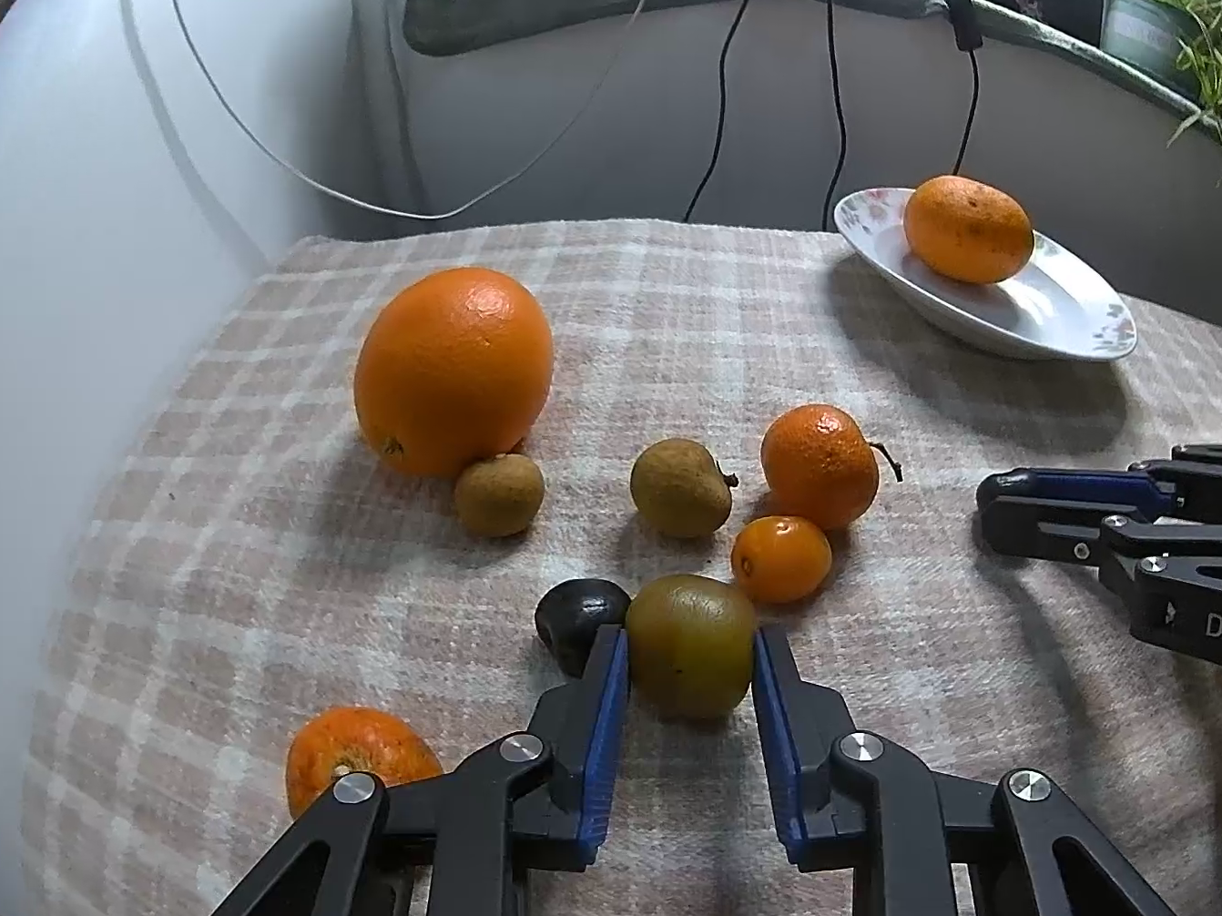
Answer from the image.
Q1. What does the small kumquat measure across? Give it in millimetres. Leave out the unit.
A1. 27

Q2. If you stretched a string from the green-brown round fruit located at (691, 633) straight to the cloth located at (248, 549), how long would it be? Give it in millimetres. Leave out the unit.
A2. 158

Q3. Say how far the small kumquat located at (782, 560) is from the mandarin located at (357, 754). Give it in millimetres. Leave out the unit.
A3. 110

